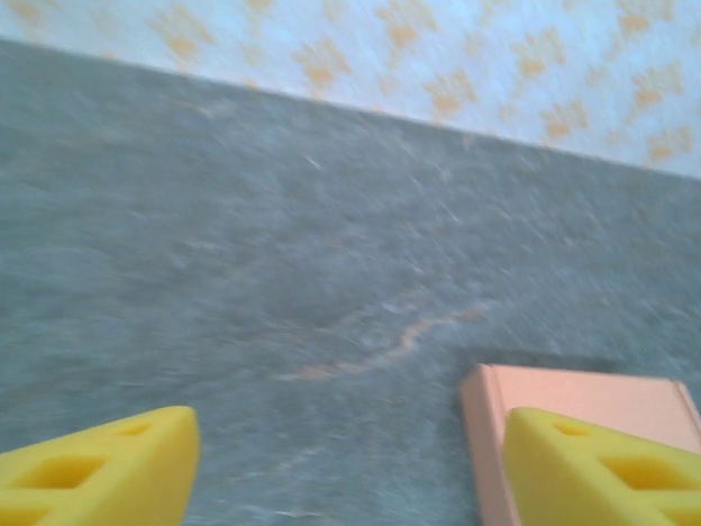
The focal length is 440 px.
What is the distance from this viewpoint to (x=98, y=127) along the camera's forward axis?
1.247 ft

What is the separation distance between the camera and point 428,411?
0.982ft

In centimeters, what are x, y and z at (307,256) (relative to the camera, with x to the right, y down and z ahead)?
(-3.4, -0.5, 35.2)

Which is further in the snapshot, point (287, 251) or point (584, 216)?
point (584, 216)

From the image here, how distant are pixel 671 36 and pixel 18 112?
0.612 m

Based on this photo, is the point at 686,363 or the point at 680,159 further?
the point at 680,159

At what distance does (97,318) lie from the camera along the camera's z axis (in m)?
0.282

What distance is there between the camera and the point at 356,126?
1.539 feet

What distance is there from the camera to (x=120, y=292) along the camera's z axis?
0.296m

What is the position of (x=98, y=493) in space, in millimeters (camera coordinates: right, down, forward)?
(-35, 32, 60)

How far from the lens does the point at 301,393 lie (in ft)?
0.937

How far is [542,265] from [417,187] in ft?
0.453

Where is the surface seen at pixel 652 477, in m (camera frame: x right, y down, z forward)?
(0.049, 0.034, 0.071)

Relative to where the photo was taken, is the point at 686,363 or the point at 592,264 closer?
the point at 686,363

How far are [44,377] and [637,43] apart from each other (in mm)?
581

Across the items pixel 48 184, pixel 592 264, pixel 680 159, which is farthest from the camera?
pixel 680 159

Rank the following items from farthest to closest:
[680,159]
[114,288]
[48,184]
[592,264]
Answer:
[680,159]
[592,264]
[48,184]
[114,288]

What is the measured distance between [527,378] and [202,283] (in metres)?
0.230

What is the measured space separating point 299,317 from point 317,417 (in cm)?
7.2

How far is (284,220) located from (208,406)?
0.162 metres

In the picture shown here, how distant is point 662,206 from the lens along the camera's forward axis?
0.522 m

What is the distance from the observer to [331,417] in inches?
11.06

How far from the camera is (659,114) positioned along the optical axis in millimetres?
508
